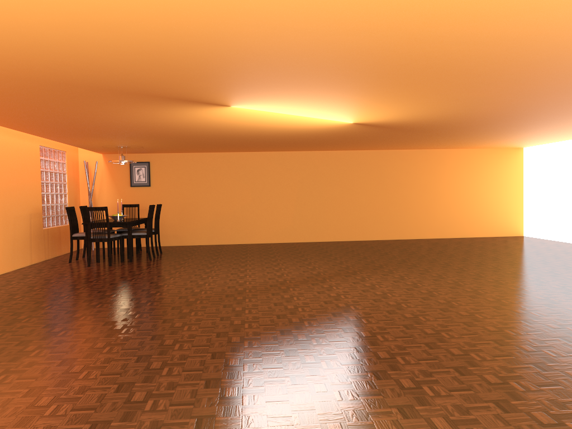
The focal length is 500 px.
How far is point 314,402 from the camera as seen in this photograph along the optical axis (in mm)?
2173

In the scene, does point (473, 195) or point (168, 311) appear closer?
point (168, 311)

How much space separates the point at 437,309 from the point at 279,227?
565 cm

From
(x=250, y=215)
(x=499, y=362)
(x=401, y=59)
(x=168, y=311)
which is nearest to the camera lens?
(x=499, y=362)

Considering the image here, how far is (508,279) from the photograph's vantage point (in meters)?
5.04

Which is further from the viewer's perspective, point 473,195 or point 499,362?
point 473,195

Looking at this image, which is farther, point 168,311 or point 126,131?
point 126,131

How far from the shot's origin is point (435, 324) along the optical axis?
11.2 feet

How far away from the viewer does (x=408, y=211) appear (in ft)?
31.1

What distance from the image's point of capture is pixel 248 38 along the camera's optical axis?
8.29 feet

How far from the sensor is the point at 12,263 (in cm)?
640

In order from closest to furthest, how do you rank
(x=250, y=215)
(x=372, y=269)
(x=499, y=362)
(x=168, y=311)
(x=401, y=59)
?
(x=499, y=362), (x=401, y=59), (x=168, y=311), (x=372, y=269), (x=250, y=215)

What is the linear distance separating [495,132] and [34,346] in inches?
243

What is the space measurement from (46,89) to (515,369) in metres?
3.53

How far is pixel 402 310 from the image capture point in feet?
12.6

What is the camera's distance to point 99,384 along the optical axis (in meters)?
2.44

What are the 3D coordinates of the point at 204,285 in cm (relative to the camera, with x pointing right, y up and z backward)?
(-83, -73, -506)

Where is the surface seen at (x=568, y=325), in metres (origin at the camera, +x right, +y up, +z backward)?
(1.89, -0.74, -3.31)

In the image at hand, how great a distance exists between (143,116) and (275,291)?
7.07 feet

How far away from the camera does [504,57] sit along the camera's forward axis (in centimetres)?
300

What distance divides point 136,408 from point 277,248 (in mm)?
6288

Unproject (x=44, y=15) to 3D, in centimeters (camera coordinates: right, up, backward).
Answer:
(-105, 87, -216)

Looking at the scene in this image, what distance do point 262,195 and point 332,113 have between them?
4436 mm
